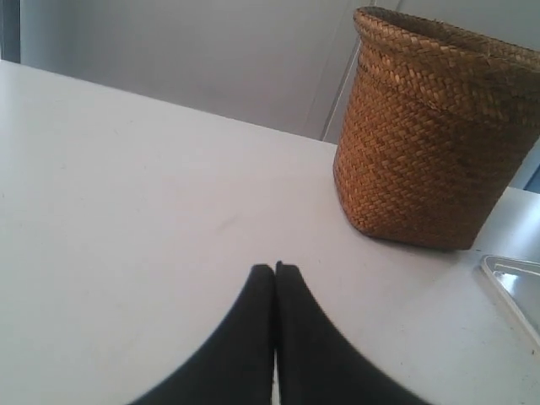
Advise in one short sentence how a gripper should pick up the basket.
Pinch its upper rim gently with one finger inside and one outside, then lift straight up.

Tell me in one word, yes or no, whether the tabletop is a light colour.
Yes

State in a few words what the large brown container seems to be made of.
Woven straw or similar plant fibre

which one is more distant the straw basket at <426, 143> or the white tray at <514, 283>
The white tray.

